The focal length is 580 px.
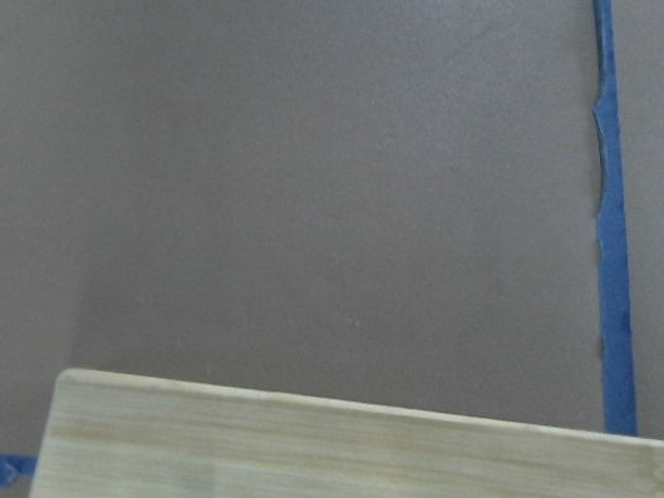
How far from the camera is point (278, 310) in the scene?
0.204 metres

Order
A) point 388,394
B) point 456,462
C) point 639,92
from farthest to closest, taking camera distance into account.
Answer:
point 639,92 → point 388,394 → point 456,462

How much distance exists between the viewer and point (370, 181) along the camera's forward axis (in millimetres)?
214

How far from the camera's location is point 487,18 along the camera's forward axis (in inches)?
9.00

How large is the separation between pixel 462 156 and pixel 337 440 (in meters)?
0.111

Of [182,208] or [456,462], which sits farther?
[182,208]

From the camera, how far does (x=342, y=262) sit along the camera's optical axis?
0.207 meters

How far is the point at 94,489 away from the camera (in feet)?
0.565

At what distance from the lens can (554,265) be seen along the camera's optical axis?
0.667ft

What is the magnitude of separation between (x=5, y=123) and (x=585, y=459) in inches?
9.31

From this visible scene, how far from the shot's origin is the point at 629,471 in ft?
0.548

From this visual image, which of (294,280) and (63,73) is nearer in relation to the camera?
(294,280)

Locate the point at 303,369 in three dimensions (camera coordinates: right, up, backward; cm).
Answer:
(-1.0, -4.1, -19.8)

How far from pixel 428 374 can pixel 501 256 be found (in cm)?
4.9

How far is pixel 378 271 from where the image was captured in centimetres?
20.6

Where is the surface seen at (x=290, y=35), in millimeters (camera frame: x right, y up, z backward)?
(-17, 86, -231)

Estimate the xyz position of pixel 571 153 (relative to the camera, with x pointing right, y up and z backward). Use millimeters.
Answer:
(89, 35, -213)

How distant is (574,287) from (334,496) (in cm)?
10.6

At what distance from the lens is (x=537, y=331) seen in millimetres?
198

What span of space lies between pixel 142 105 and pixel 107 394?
11.1 centimetres

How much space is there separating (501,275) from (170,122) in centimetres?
13.7

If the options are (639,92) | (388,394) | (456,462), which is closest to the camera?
(456,462)

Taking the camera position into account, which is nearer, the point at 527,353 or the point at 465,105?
the point at 527,353
